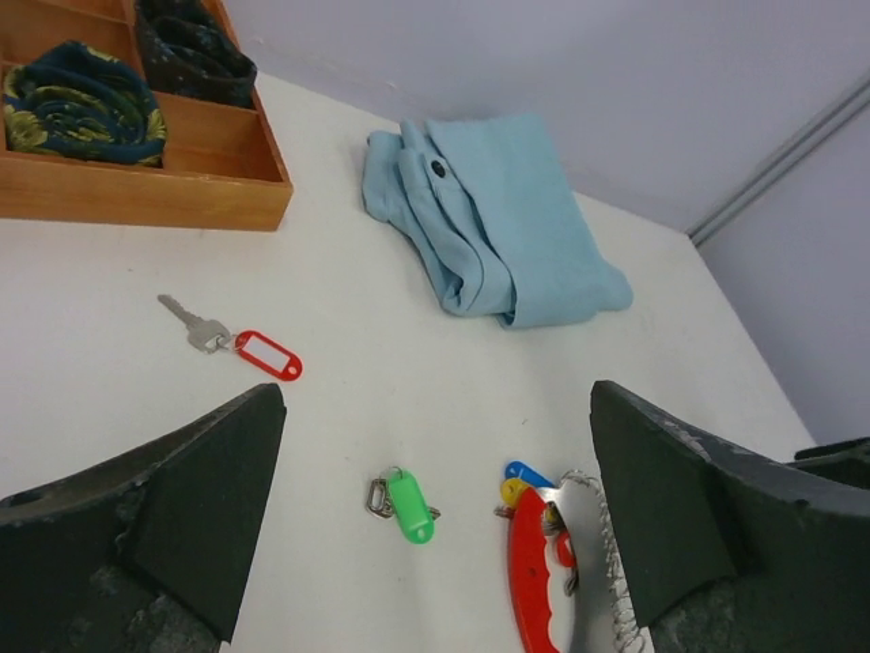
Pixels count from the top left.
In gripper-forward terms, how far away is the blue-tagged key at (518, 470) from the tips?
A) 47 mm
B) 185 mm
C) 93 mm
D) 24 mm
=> C)
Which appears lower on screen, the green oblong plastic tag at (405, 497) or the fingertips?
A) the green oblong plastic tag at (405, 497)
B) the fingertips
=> A)
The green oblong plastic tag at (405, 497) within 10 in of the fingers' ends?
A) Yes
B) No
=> A)
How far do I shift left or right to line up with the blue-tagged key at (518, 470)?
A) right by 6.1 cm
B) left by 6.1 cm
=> A)
